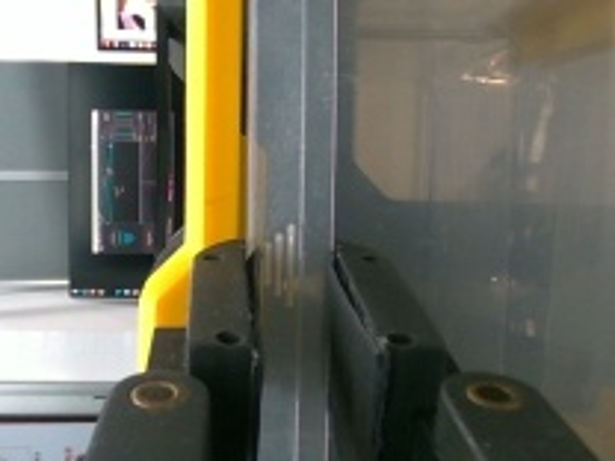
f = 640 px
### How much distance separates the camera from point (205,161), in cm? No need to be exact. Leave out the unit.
9

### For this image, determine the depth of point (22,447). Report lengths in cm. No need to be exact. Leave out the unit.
119

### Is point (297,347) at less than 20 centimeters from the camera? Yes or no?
yes

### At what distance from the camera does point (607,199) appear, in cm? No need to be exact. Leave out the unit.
11

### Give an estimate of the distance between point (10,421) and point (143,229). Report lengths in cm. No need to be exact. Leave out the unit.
63

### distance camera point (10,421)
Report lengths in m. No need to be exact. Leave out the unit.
1.18

